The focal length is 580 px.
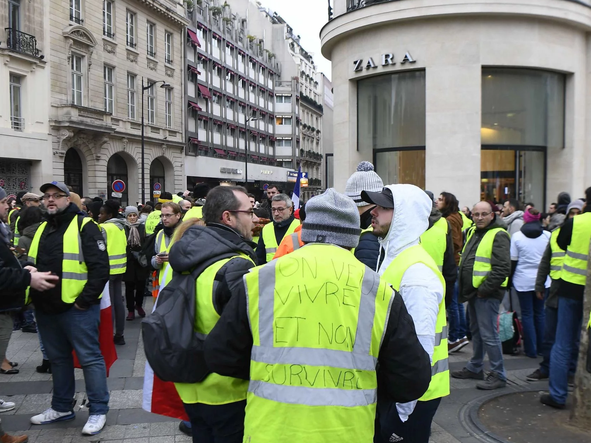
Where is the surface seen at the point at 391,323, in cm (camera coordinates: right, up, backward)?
(39, -42, -237)

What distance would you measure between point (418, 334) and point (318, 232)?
842mm

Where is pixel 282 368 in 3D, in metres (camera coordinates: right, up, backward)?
(-0.05, -0.58, -2.30)

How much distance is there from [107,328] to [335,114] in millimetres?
13488

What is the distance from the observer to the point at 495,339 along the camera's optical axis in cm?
657

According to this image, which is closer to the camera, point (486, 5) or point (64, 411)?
point (64, 411)

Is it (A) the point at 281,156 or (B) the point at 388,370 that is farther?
(A) the point at 281,156

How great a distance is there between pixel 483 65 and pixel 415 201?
13161 millimetres

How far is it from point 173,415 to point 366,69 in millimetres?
14306

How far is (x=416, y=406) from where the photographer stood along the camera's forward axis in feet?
9.96

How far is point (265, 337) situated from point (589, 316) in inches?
163

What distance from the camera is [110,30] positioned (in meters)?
36.6

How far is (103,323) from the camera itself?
571 centimetres

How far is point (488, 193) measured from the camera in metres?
15.9

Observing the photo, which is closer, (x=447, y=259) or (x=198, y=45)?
(x=447, y=259)

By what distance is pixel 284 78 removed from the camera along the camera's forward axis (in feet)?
255

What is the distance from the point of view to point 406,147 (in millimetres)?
16286

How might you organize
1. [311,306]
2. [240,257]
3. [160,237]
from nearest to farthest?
[311,306] < [240,257] < [160,237]

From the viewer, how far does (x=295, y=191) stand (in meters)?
14.7

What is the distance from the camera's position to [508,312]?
7.93 m

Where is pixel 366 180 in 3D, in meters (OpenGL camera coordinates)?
(0.53, 0.31, -4.41)

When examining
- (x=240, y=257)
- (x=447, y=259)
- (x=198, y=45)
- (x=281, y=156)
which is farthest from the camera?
(x=281, y=156)

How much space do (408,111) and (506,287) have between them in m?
10.1
